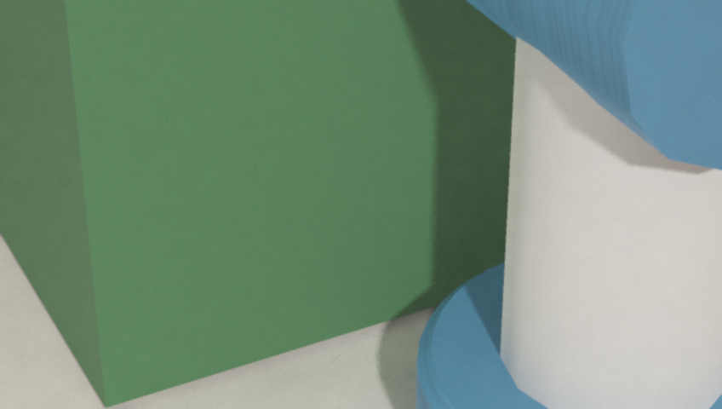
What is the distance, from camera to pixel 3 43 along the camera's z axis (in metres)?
0.56

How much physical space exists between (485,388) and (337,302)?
8.0 cm

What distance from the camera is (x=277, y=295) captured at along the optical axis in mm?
573

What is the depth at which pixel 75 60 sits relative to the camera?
49.8 cm

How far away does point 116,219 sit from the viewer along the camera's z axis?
20.88 inches

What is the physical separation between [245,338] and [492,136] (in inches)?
3.90

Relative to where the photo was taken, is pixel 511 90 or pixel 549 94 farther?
pixel 511 90

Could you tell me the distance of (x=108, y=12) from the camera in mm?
495

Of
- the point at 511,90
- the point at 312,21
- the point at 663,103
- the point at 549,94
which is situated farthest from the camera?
the point at 511,90

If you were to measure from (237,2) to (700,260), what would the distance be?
144 mm

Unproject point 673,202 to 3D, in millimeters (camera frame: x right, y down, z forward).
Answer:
(79, -1, 467)

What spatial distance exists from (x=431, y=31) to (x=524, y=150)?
0.253 feet

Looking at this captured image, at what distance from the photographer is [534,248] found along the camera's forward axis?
492 mm

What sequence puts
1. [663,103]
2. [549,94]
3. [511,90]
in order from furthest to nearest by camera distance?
[511,90]
[549,94]
[663,103]

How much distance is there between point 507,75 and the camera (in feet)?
1.87

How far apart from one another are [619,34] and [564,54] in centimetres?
3.0

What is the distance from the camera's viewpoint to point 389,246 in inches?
22.99

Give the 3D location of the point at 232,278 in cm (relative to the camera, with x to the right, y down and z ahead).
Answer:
(-3.9, 2.2, 56.1)

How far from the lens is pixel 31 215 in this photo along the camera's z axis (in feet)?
1.93

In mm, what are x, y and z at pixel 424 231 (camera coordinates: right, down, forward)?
(20, 8, 587)

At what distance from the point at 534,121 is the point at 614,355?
0.07m

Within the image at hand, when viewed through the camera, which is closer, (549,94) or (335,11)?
(549,94)
